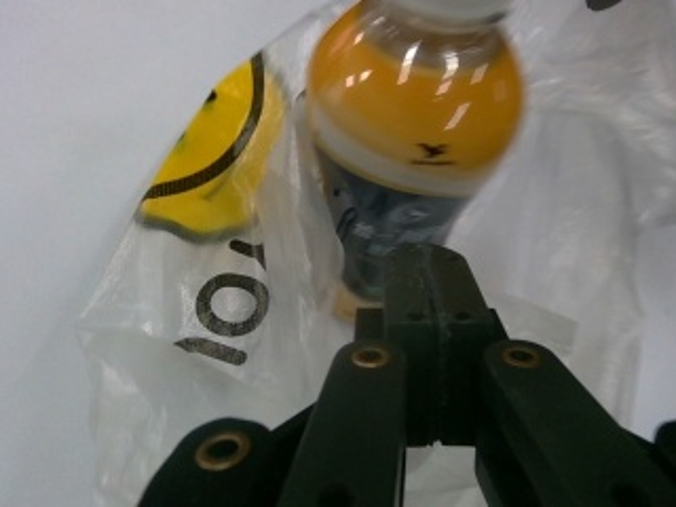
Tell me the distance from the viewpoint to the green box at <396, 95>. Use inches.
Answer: I don't see a green box.
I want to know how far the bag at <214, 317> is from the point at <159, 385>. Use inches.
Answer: 1.4 inches
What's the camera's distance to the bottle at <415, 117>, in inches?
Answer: 4.2 inches
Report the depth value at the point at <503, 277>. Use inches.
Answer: 9.0 inches
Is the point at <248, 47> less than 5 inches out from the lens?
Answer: nope
